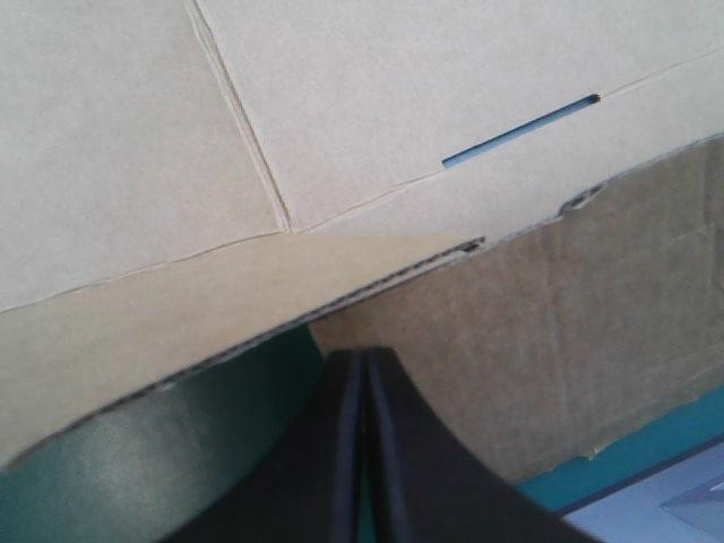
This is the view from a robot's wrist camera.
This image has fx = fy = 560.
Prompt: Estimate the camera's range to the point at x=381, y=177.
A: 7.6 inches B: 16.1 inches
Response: A

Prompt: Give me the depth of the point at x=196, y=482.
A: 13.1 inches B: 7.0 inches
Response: B

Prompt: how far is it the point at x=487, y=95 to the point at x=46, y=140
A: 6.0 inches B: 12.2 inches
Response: A

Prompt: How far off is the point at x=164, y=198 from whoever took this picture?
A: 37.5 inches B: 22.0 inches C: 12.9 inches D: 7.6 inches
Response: D

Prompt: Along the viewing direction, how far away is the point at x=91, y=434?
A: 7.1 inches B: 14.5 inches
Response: A

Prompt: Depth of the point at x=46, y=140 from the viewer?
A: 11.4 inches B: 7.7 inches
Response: B

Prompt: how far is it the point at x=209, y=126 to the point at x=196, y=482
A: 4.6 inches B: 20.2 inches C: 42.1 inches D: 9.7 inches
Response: A

